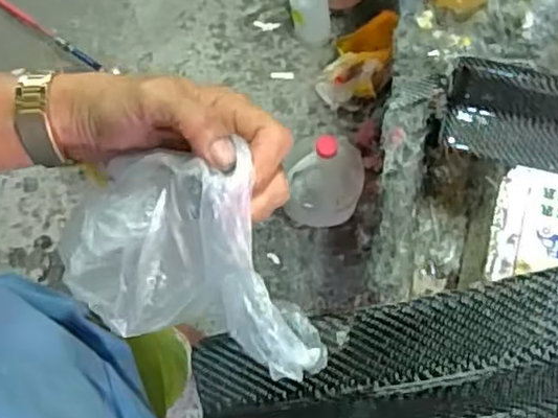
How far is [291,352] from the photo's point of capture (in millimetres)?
318

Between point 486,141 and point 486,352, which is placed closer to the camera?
point 486,352

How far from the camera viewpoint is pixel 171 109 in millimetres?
339

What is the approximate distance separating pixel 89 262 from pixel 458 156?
0.44 metres

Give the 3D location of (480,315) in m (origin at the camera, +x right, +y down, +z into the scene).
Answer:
(0.103, 0.055, 0.362)

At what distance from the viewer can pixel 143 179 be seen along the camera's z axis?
0.38 meters

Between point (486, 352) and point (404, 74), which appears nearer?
point (486, 352)

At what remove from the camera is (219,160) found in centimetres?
33.4

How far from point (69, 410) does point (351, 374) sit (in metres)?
0.17

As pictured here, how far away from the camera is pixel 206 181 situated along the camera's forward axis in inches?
12.91

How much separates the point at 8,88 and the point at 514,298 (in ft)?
0.97

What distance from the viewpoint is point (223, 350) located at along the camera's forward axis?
1.305 feet

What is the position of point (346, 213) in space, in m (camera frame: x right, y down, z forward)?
(0.134, 0.009, 1.415)

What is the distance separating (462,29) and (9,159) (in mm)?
551

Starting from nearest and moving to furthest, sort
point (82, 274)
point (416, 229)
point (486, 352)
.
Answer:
point (486, 352) → point (82, 274) → point (416, 229)

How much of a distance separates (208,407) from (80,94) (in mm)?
187

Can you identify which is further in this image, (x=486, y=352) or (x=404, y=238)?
(x=404, y=238)

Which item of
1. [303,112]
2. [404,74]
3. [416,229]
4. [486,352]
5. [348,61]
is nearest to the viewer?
[486,352]

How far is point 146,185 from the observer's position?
14.95 inches

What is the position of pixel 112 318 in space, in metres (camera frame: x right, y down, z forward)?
(-0.089, 0.058, 0.382)

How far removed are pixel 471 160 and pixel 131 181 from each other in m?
0.45

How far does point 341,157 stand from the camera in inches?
53.70

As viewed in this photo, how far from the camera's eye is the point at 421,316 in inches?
14.58
